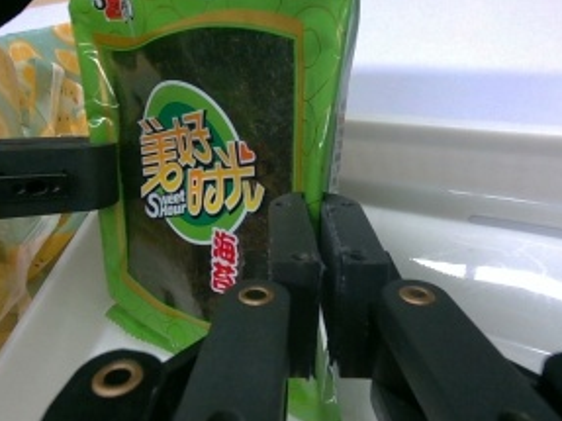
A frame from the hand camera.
- Along the viewing direction, how far away is the tray at (494, 261) in inches? Just the number.
= 5.8
- Along the viewing direction, how far away is the packet at (202, 114) in inches? Just the number.
= 4.6
- Along the viewing direction, how far away is pixel (281, 286) in inches? Just the number.
= 2.8
- Along the viewing direction, how far away is pixel (347, 318) in inches? Just the number.
= 2.9
- Along the viewing direction, how far away is pixel (504, 38) in inches? Just the number.
= 7.9
- Along the viewing direction, how far away is pixel (431, 132) in inches? Just the number.
= 5.8
- Report the depth value at pixel (333, 116). (Unit: inches) Just the number.
= 3.8
- distance camera pixel (373, 277)
(Unit: inches) Just the number.
= 2.9
